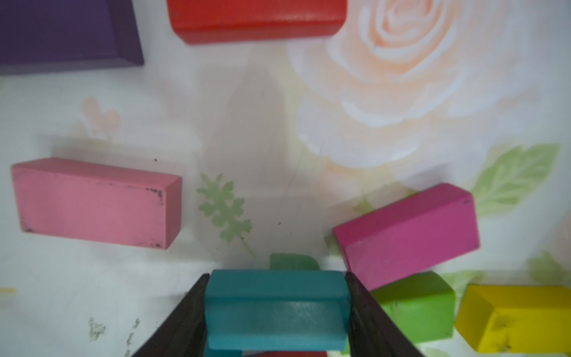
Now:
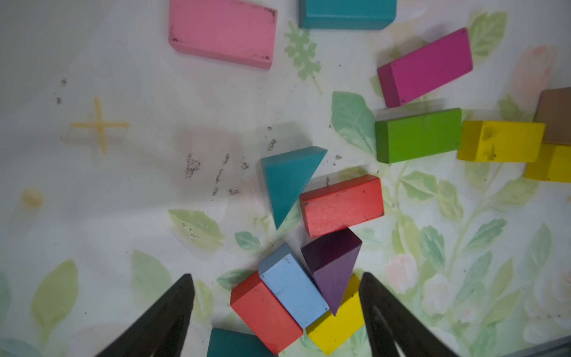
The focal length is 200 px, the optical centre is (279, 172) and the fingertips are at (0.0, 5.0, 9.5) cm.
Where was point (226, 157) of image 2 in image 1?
[135, 322]
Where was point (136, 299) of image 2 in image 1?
out of view
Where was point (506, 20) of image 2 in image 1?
[554, 155]
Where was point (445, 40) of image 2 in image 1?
[436, 211]
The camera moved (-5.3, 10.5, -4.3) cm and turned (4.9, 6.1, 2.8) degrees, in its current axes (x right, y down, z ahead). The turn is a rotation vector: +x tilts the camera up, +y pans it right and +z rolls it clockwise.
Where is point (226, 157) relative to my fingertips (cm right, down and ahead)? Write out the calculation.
In image 1: (135, 322)
Lens distortion: small
With the camera's turn undone = (135, 322) rotated by (-4.9, -6.1, -2.8) degrees = (96, 376)
Parallax in y = 376 − 157 = 219 px
Pixels from centre = 376 − 172 = 204 px
Depth = (focal length × move down − pixels from centre × move ahead) / parallax = (200 × 10.5 − 204 × (-4.3)) / 219 = (2100 − (-877.2)) / 219 = 2977.2 / 219 = 13.6 cm
Right of the camera = (x − centre x) × depth / focal length = (226 − 279) × 13.6 / 200 = -3.6 cm
Down from the camera = (y − centre y) × depth / focal length = (157 − 172) × 13.6 / 200 = -1.0 cm
From the fingertips = (right, down, depth) − fingertips = (-3.6, -1.0, 13.6) − (0.0, 5.0, 9.5) = (-3.6, -6.0, 4.1) cm
Between the fingers? no
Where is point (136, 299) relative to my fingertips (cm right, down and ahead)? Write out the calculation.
In image 1: out of view, so can't triangulate
Depth ≈ 15.2 cm
Right of the camera ≈ -10.8 cm
Down from the camera ≈ 9.0 cm
From the fingertips = (right, down, depth) − fingertips = (-10.8, 9.0, 15.2) − (0.0, 5.0, 9.5) = (-10.8, 4.0, 5.7) cm
Between the fingers? no
